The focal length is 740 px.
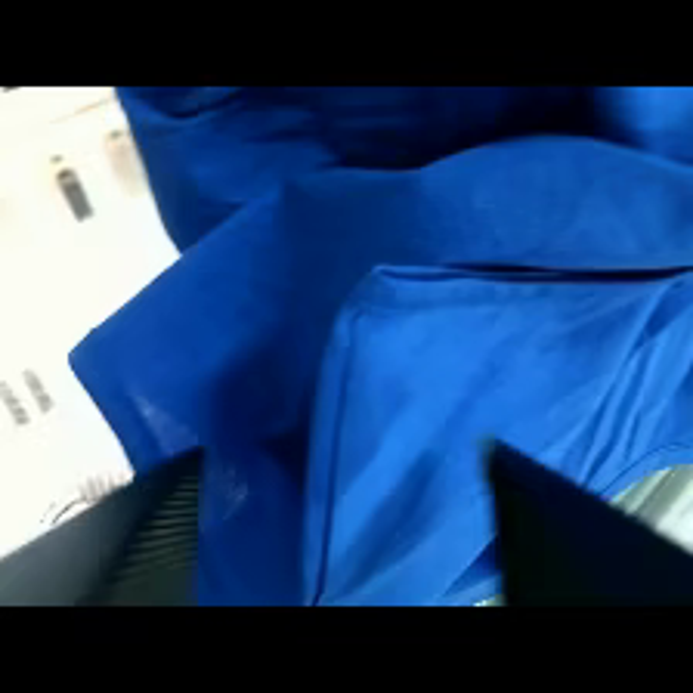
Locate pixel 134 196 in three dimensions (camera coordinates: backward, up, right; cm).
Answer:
(-19.4, 4.2, -4.9)

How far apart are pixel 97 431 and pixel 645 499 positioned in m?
0.33

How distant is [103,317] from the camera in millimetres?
196

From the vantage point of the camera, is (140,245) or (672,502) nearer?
(140,245)

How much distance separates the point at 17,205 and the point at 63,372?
43mm

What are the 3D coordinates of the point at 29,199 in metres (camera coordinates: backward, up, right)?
(-0.179, 0.038, -0.071)

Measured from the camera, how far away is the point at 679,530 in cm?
44.7

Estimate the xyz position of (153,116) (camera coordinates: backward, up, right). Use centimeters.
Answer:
(-18.4, 6.0, -4.2)

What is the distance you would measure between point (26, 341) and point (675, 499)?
38.7cm

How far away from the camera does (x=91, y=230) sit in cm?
18.9

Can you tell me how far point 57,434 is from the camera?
19.3cm

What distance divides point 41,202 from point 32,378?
0.04 metres

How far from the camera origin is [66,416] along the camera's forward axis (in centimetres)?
19.4

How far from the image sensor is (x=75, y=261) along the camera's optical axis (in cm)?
18.8

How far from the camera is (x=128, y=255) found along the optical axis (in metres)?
0.20

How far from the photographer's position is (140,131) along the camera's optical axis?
18.6cm

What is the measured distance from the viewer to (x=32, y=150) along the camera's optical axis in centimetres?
17.7

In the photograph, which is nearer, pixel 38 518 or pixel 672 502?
pixel 38 518

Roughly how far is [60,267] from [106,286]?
1.3cm

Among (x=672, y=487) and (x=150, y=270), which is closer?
(x=150, y=270)
